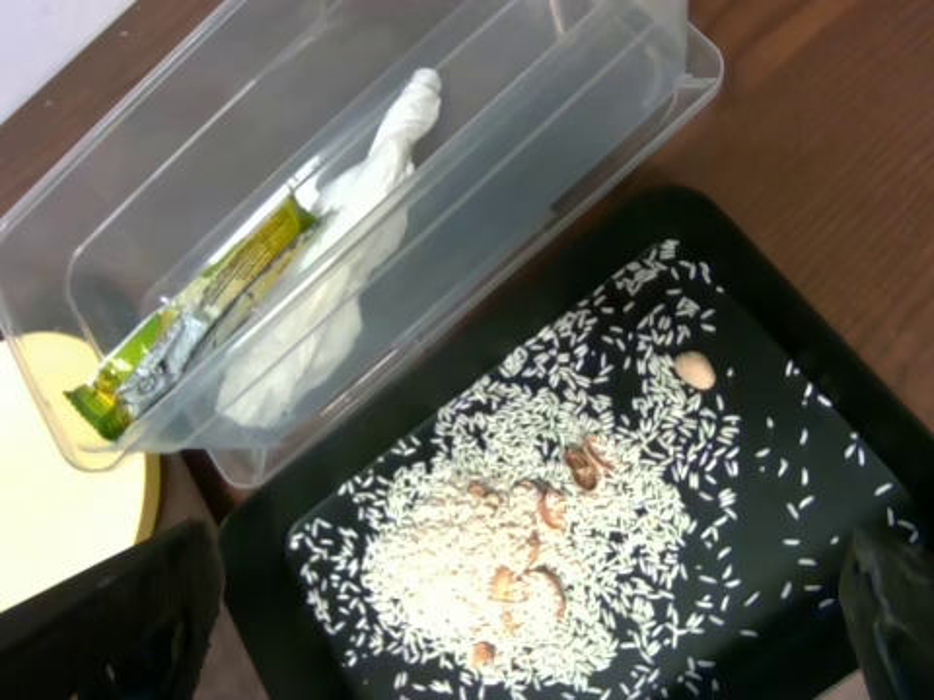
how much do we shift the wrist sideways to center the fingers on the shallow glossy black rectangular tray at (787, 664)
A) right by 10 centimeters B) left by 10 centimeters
A) right by 10 centimeters
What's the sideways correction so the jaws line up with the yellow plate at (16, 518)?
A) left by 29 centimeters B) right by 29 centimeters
A) left by 29 centimeters
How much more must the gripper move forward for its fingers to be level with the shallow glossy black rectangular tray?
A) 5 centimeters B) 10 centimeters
B) 10 centimeters
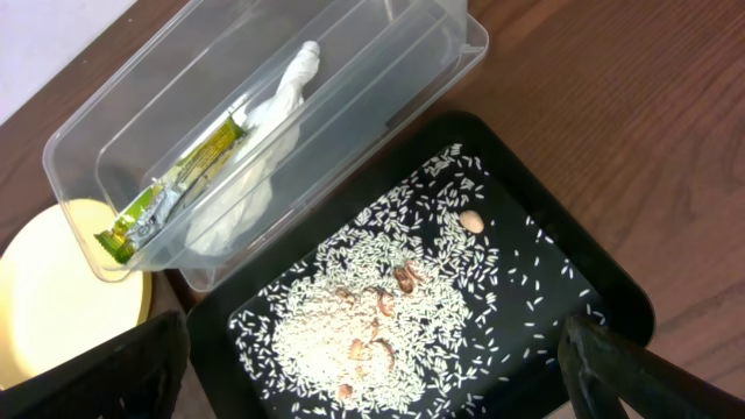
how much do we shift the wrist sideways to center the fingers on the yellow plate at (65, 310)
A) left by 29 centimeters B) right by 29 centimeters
A) left by 29 centimeters
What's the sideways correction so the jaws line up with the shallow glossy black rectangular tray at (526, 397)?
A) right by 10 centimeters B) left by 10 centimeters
A) right by 10 centimeters
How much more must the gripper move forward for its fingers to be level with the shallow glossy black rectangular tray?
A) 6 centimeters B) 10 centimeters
B) 10 centimeters
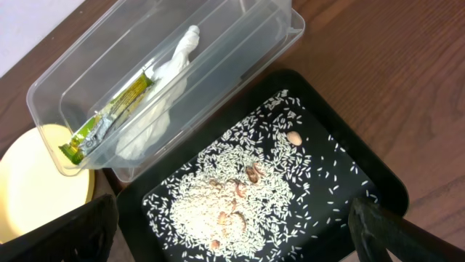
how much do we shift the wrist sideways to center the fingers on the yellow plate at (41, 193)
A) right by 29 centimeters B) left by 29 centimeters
B) left by 29 centimeters
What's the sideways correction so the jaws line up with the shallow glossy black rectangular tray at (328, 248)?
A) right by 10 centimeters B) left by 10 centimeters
A) right by 10 centimeters
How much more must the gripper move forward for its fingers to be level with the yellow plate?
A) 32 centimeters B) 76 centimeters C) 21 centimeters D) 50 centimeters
C) 21 centimeters
